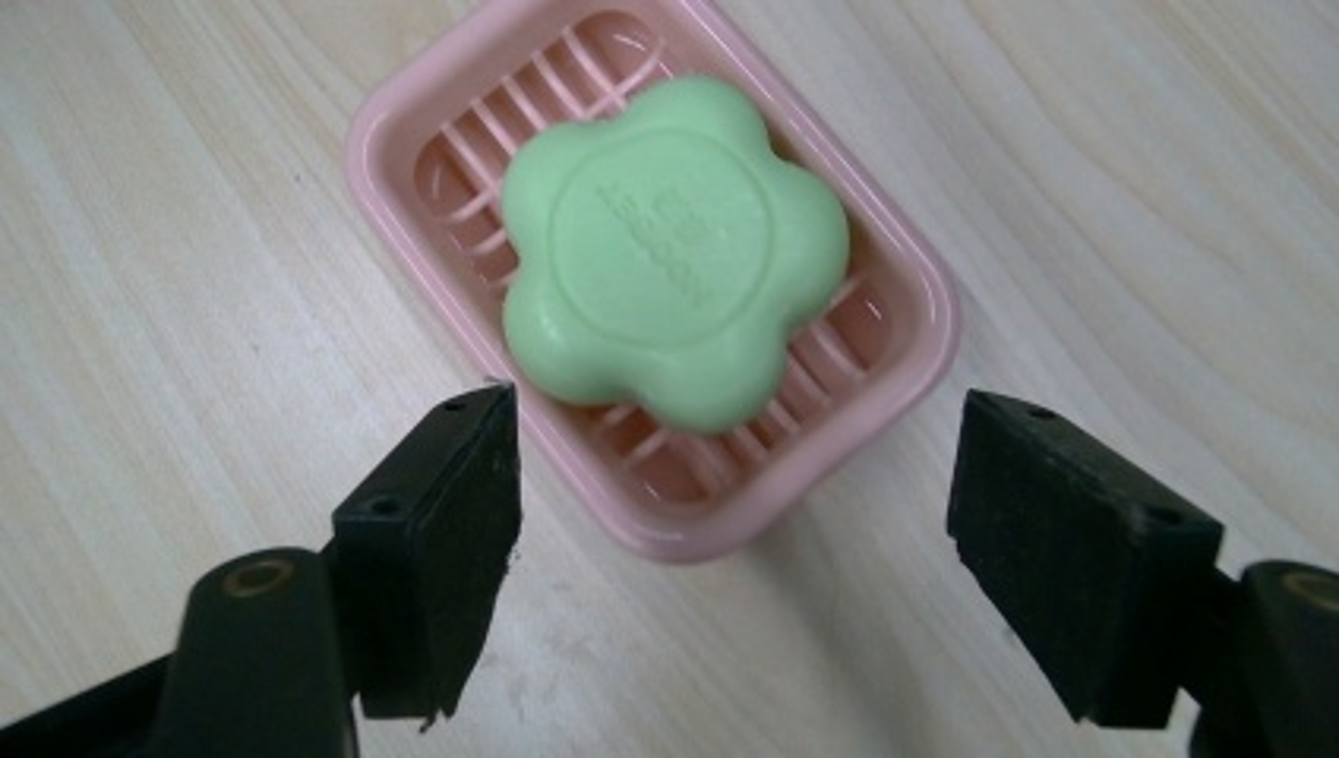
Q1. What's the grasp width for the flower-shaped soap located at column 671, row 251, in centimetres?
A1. around 5.8 centimetres

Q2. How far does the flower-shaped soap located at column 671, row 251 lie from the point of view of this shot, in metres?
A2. around 0.116 metres

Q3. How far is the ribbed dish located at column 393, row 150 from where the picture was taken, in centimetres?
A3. around 14.7 centimetres

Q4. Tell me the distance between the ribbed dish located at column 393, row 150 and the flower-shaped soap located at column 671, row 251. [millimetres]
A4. around 72 millimetres

